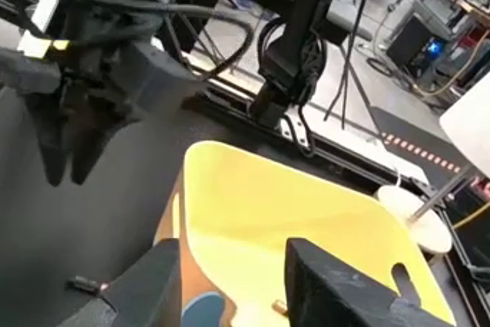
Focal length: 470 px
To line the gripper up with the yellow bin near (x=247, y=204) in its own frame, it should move 5.7 cm right and 14.9 cm down.
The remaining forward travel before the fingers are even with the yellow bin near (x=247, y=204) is 38.2 cm.
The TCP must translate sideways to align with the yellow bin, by 5.7 cm right.
